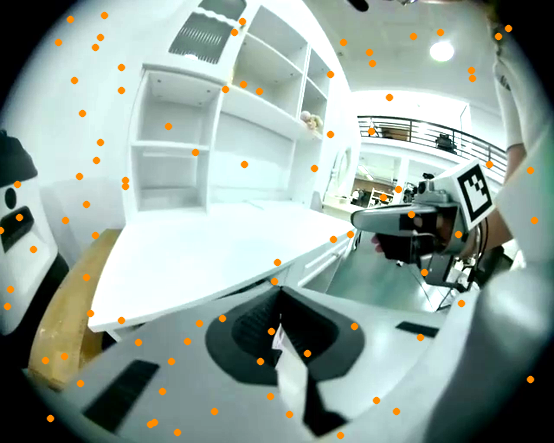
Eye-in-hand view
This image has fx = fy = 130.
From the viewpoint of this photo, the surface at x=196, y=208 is fifty-two centimetres away.
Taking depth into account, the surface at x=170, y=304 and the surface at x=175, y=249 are fifteen centimetres apart.
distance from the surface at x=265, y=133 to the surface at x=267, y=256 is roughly eighty centimetres
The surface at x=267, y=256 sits twenty-nine centimetres from the camera.
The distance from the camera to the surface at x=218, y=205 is sixty-three centimetres.
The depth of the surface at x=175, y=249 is twenty-four centimetres.
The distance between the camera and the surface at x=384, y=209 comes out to thirteen centimetres.
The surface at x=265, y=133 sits seventy-six centimetres from the camera.
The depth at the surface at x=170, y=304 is thirteen centimetres.
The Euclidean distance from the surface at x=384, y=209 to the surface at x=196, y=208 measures sixty-three centimetres.
